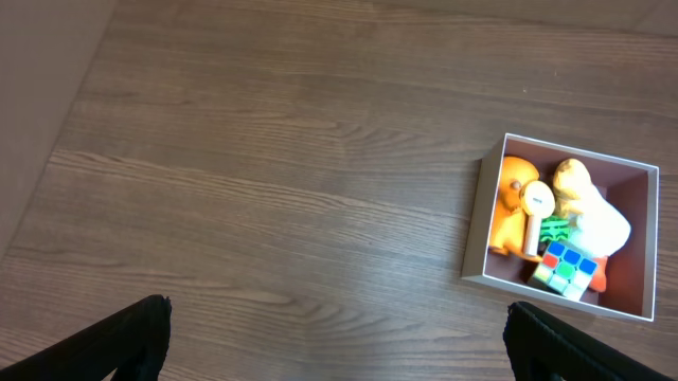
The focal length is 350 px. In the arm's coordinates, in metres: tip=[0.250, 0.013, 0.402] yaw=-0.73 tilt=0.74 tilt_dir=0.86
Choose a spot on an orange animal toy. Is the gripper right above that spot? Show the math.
Orange animal toy: at (519, 170)
Where the gripper would land: (345, 297)
Gap right in the image ≈ 0.237 m
Gap up in the image ≈ 0.167 m
Image right, in the arm's axes = (cos(yaw), sin(yaw)) = (cos(-0.73), sin(-0.73)) = (0.745, -0.667)
Image up, in the arm's axes = (-sin(yaw), cos(yaw)) = (0.667, 0.745)
Move = gap right * image right + gap up * image up = 0.237 * (0.745, -0.667) + 0.167 * (0.667, 0.745) = (0.288, -0.034) m
New position = tip + move = (0.250, 0.013) + (0.288, -0.034) = (0.538, -0.021) m
Distance to move = sqrt(0.288^2 + (-0.034)^2) = 0.290 m
Lined up (within 0.02 m)? 0.290 >= 0.02, so no
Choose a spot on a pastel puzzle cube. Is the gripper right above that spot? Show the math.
Pastel puzzle cube: at (566, 270)
Where the gripper would land: (345, 297)
Gap right in the image ≈ 0.276 m
Gap up in the image ≈ 0.034 m
Image right, in the arm's axes = (cos(yaw), sin(yaw)) = (cos(-0.73), sin(-0.73)) = (0.745, -0.667)
Image up, in the arm's axes = (-sin(yaw), cos(yaw)) = (0.667, 0.745)
Move = gap right * image right + gap up * image up = 0.276 * (0.745, -0.667) + 0.034 * (0.667, 0.745) = (0.228, -0.159) m
New position = tip + move = (0.250, 0.013) + (0.228, -0.159) = (0.478, -0.146) m
Distance to move = sqrt(0.228^2 + (-0.159)^2) = 0.278 m
Lined up (within 0.02 m)? 0.278 >= 0.02, so no
